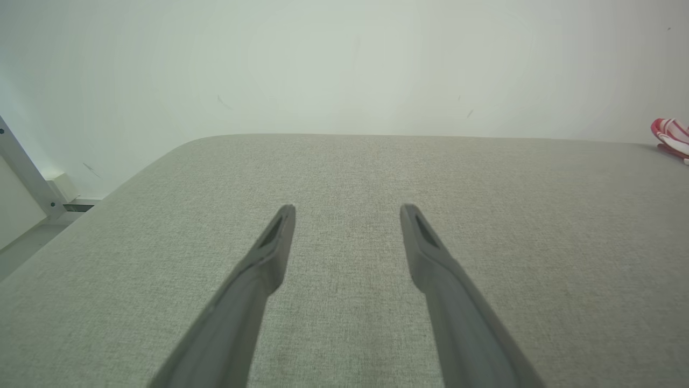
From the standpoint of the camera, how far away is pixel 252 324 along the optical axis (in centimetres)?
7.2

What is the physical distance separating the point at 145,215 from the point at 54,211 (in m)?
0.756

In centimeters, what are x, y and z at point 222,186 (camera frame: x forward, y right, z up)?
(32.5, -15.2, 2.4)

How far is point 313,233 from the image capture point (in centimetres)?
25.1

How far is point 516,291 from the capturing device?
20.1 cm

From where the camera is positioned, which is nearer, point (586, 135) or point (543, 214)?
point (543, 214)

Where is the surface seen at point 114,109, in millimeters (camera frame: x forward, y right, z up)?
(667, -609, 255)

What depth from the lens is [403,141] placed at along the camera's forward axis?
0.439m

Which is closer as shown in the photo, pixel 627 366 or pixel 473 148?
pixel 627 366

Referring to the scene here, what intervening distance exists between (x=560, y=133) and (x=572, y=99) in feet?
0.262

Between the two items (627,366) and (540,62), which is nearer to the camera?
(627,366)

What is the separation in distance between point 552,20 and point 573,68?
0.120 m

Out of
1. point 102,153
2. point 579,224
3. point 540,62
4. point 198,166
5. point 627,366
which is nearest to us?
point 627,366

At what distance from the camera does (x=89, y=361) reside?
16.6cm

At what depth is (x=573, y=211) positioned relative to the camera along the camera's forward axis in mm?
270

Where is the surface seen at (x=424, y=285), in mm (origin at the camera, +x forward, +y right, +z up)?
(82, 25, -25)

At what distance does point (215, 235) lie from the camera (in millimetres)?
254

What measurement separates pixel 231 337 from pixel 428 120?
26.33 inches

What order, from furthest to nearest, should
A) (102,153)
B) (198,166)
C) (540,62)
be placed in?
(102,153)
(540,62)
(198,166)

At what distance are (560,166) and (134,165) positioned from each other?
1006 mm

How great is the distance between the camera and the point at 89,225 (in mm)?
286

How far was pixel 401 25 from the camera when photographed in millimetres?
538

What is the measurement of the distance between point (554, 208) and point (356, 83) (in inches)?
18.93
